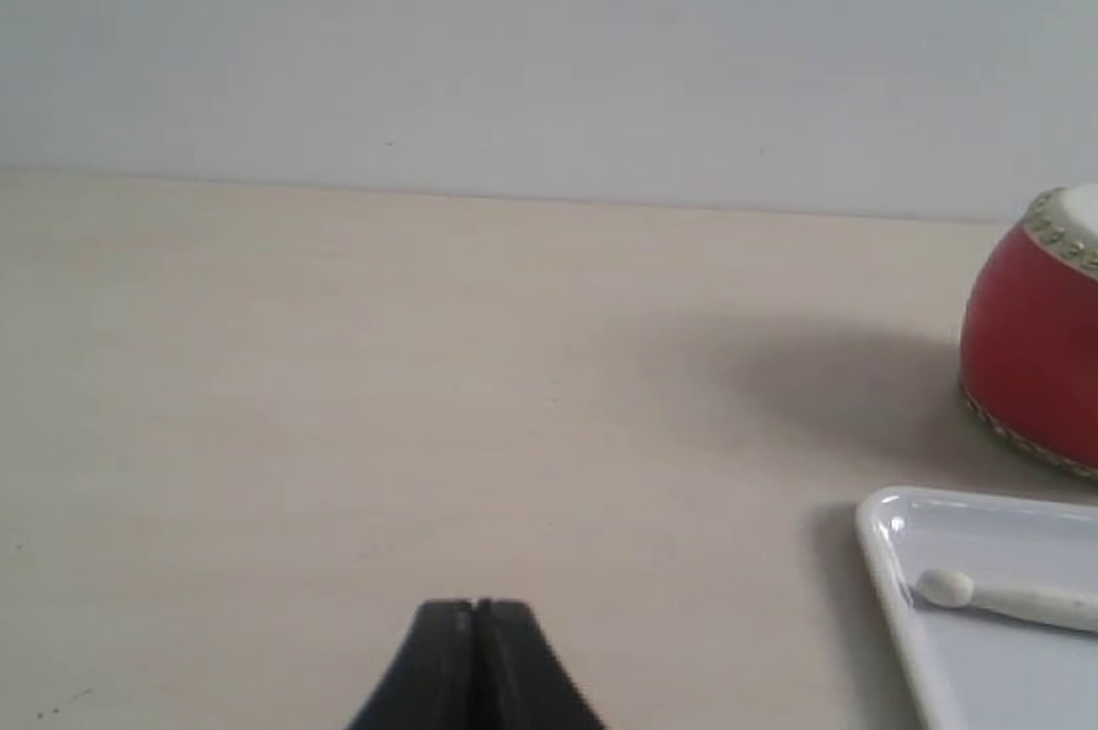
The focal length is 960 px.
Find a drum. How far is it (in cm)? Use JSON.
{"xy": [1034, 330], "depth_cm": 43.2}
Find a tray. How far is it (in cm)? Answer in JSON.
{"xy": [1012, 693], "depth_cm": 34.2}
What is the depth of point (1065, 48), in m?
0.62
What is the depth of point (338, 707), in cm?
32.0
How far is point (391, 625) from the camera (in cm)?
35.0
